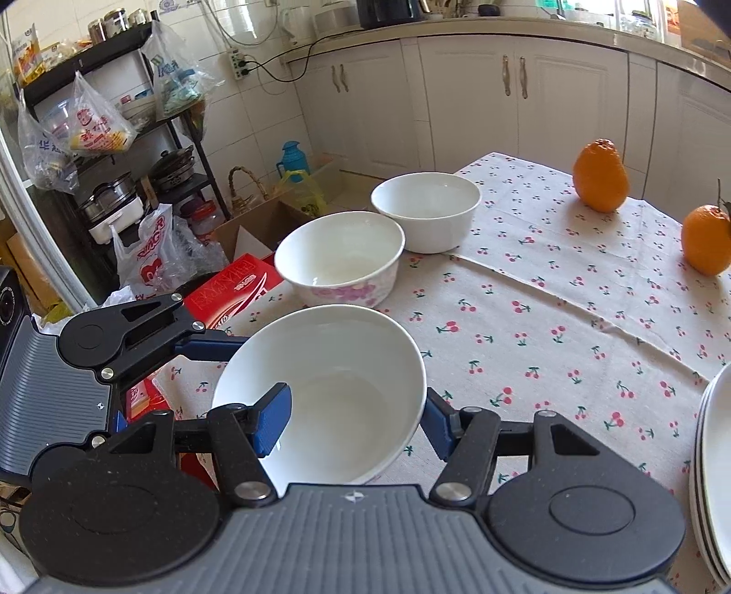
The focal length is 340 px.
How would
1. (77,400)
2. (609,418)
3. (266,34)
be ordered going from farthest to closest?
(266,34) > (609,418) > (77,400)

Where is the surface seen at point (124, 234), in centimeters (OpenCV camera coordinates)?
(-86.2, -29.8, 103.9)

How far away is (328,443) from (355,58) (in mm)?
1539

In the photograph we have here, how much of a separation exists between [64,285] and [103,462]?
37.31 inches

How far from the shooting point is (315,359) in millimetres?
179

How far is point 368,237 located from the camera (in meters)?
0.313

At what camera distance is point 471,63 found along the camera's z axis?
0.861 metres

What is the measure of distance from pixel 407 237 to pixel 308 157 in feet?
5.638

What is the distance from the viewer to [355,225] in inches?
12.50

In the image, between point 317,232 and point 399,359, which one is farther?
point 317,232

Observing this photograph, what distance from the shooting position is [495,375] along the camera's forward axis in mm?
227

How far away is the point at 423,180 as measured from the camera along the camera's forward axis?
356 mm

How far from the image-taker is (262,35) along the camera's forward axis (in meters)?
1.256

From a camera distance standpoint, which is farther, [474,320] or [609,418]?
[474,320]

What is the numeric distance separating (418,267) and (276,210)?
0.847 meters

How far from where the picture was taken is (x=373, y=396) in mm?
168

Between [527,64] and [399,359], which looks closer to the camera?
[399,359]

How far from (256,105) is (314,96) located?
302 millimetres

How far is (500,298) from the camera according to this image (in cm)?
27.8

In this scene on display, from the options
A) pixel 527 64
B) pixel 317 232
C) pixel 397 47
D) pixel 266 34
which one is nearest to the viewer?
pixel 317 232

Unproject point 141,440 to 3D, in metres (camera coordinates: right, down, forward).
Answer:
(-0.058, 0.034, 0.074)

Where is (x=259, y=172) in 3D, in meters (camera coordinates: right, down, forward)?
(-0.507, -0.754, 1.655)

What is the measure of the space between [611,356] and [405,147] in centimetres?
136.3
